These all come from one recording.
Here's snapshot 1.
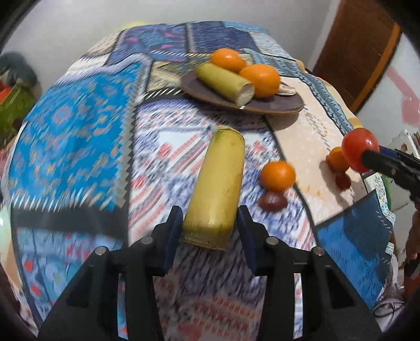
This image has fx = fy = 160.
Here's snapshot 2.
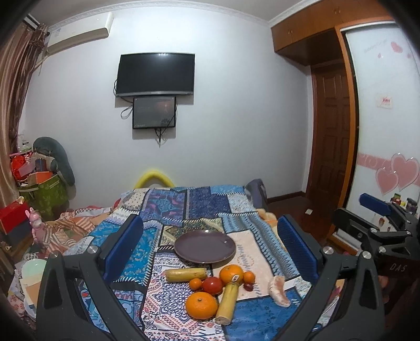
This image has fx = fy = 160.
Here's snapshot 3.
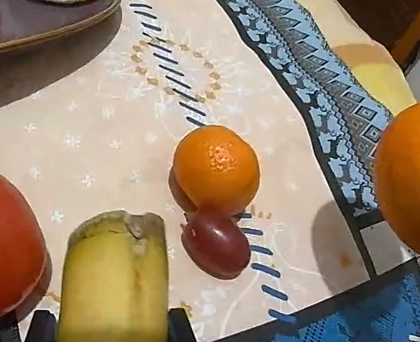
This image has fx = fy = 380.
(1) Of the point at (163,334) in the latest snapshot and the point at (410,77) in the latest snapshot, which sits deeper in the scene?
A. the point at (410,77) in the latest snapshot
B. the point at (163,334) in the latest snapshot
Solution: A
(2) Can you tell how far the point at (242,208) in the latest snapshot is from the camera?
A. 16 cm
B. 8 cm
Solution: A
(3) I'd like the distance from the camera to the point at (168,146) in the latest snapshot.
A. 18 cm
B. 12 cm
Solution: A
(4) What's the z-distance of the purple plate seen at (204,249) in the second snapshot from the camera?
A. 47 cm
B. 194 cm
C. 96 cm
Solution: A
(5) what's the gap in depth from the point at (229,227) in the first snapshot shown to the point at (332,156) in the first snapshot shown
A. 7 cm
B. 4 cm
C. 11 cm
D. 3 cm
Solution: A
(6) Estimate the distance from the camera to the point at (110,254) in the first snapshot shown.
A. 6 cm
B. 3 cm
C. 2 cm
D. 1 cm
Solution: A
